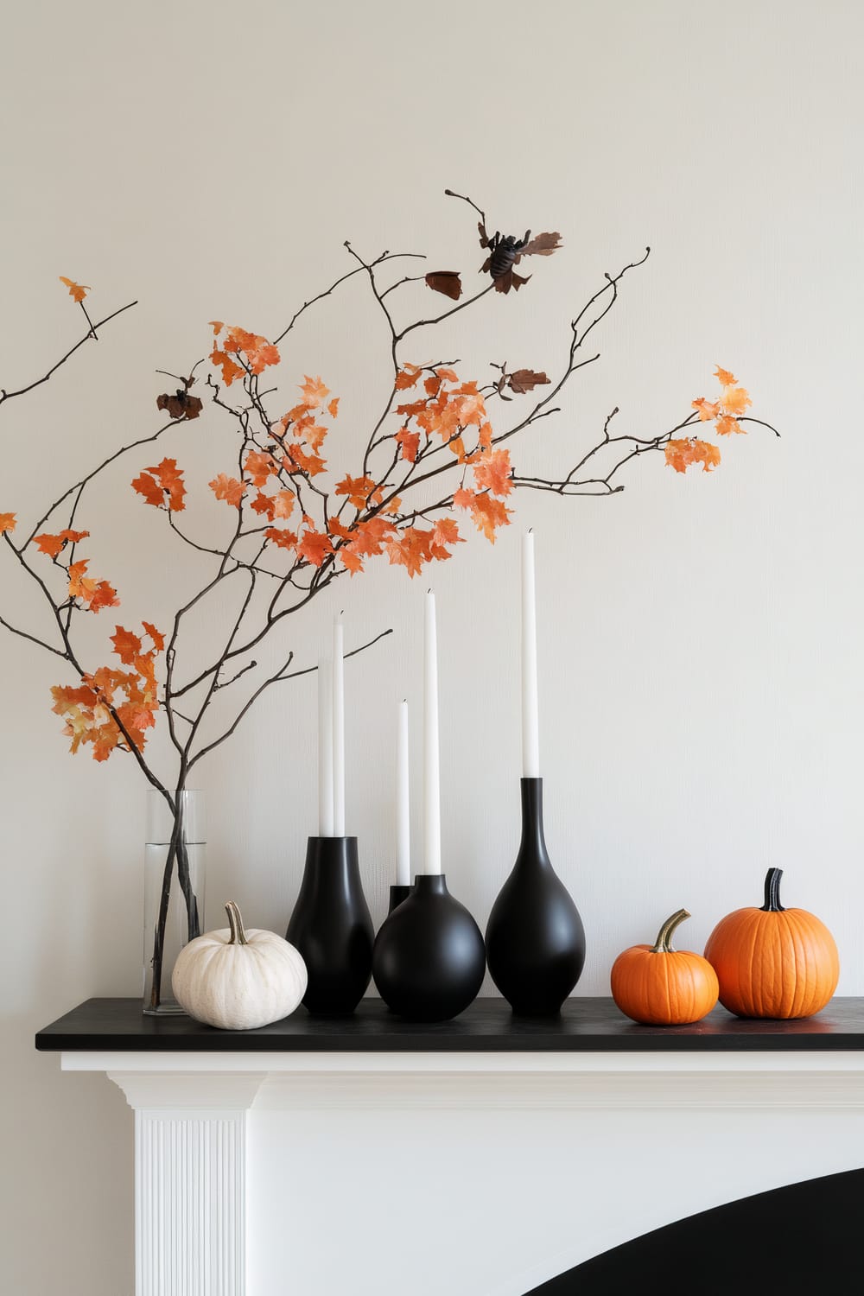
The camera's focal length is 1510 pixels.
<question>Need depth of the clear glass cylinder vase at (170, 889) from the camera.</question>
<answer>It's 1.40 m away.</answer>
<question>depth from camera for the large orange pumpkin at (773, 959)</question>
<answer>It's about 1.34 m away.</answer>
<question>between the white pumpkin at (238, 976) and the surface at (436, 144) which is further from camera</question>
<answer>The more distant is the surface at (436, 144).</answer>
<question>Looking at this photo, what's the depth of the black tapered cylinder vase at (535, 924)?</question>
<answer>Around 1.35 m.</answer>
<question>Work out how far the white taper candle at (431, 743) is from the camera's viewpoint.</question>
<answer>About 1.38 m from the camera.</answer>
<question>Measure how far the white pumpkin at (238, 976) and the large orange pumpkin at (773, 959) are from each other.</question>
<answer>Looks like 0.47 m.</answer>
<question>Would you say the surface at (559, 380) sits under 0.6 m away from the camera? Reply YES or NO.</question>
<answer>NO</answer>
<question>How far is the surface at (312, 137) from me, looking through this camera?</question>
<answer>Roughly 1.54 m.</answer>
